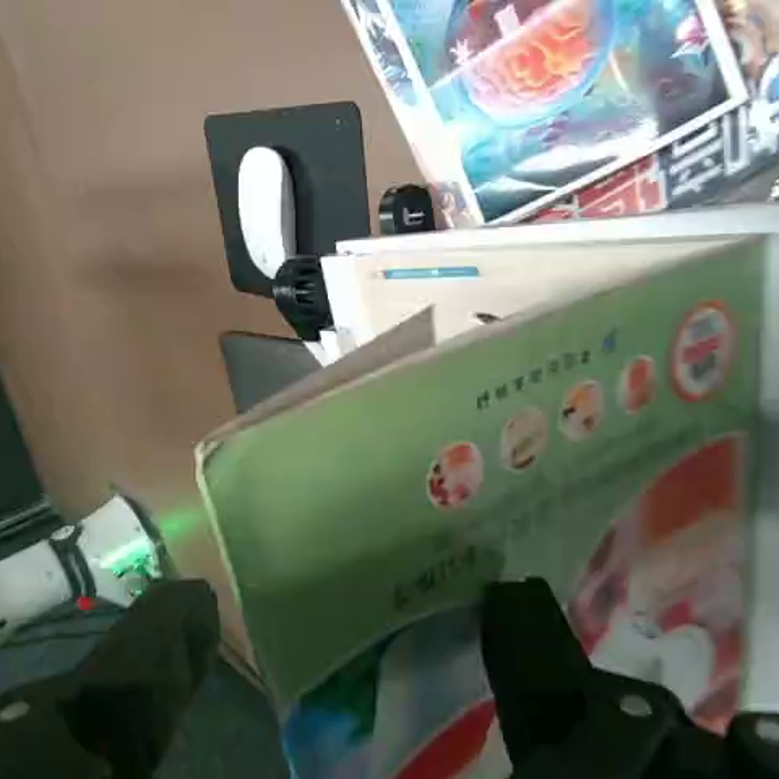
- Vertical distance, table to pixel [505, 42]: 0.03 m
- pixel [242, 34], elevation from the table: 0.00 m
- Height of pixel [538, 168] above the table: 0.03 m
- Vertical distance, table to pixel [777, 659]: 0.11 m
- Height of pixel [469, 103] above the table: 0.04 m
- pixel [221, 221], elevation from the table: 0.00 m
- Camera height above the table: 0.34 m
